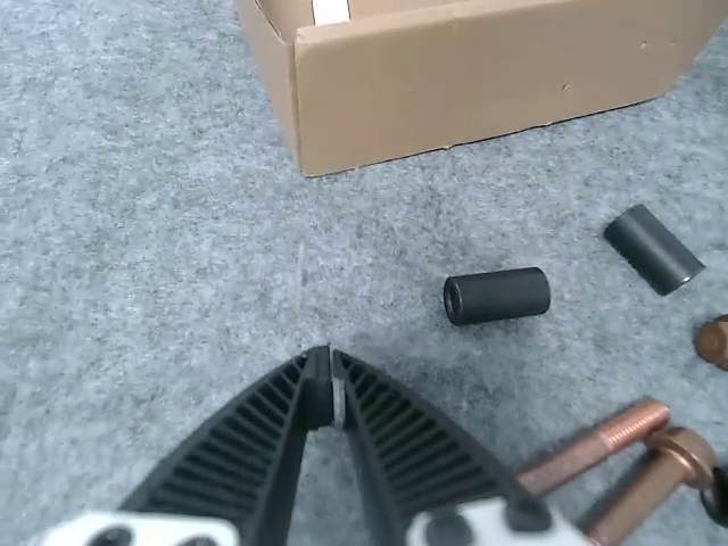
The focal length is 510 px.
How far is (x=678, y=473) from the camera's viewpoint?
6.27 inches

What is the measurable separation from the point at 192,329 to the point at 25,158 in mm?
108

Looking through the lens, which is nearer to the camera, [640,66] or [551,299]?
[551,299]

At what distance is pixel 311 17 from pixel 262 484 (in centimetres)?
24.5

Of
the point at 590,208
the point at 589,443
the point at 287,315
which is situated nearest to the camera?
the point at 589,443

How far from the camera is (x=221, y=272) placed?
0.194 m

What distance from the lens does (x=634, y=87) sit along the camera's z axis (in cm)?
23.3

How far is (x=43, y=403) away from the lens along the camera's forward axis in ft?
0.551

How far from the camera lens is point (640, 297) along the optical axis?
202mm

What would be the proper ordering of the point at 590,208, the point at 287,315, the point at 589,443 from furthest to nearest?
the point at 590,208 > the point at 287,315 > the point at 589,443

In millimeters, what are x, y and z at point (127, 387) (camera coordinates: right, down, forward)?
(-78, 38, 172)

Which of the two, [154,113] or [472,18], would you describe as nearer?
[472,18]

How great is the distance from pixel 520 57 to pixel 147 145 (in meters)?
0.156

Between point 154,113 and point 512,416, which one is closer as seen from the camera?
point 512,416

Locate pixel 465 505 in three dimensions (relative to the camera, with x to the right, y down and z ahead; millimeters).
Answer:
(16, 35, 79)

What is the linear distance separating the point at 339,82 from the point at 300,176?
5.2 centimetres

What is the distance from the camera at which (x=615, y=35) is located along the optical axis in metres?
0.200

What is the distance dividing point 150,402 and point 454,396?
0.102 meters

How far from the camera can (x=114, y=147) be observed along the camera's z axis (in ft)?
0.716

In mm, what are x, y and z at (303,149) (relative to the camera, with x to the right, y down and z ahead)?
(-23, -49, 201)

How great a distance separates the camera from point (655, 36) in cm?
20.8

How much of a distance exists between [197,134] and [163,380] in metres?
0.110

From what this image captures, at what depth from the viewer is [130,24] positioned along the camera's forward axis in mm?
254
